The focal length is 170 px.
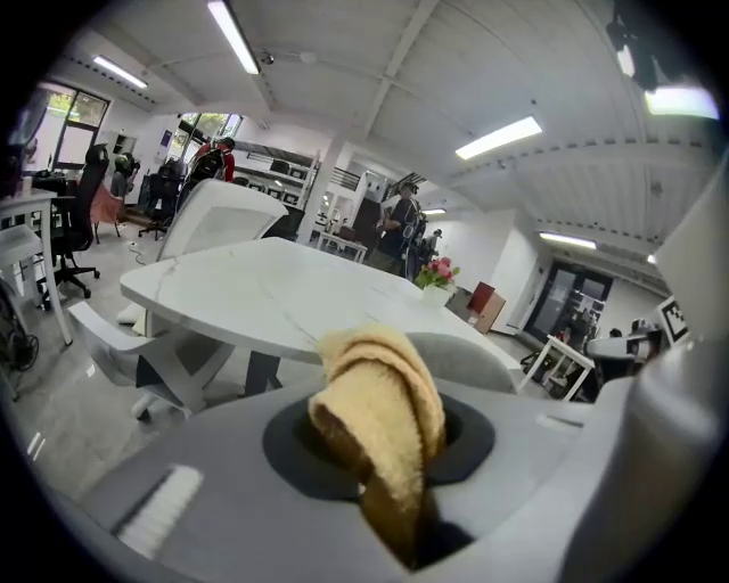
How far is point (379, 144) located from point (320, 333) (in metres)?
3.80

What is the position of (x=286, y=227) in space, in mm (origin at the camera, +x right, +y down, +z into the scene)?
(-1001, -766, 1922)

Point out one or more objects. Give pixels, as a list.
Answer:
- cloth (381, 399)

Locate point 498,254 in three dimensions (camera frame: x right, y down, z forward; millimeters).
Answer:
(2803, -753, 3136)

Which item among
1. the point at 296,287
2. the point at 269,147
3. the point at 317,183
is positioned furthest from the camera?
the point at 317,183

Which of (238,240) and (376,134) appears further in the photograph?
(376,134)

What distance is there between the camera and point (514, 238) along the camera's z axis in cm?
299.4

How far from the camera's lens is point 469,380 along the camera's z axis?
0.17 m

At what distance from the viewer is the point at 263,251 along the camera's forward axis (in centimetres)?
42.5

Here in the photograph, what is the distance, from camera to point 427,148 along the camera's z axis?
8.161 ft

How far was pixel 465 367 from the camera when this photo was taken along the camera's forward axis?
0.17m

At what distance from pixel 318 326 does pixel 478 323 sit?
3901 mm

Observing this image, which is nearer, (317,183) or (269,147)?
(269,147)

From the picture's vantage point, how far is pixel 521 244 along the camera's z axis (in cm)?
307.2

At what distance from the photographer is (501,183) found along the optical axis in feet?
7.70

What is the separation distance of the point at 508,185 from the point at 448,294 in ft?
11.29

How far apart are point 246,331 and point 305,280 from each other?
0.674ft

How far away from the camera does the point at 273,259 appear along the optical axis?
39.4 cm
